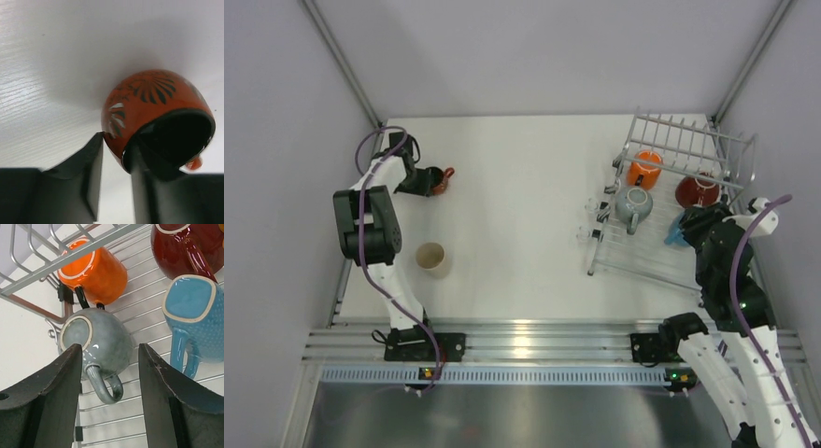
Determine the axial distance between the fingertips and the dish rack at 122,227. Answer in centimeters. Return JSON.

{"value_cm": 13.9}

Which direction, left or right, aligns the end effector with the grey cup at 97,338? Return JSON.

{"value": "left"}

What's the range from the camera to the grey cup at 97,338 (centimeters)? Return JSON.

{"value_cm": 31.0}

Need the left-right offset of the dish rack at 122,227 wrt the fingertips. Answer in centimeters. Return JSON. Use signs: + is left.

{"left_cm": -1.1}

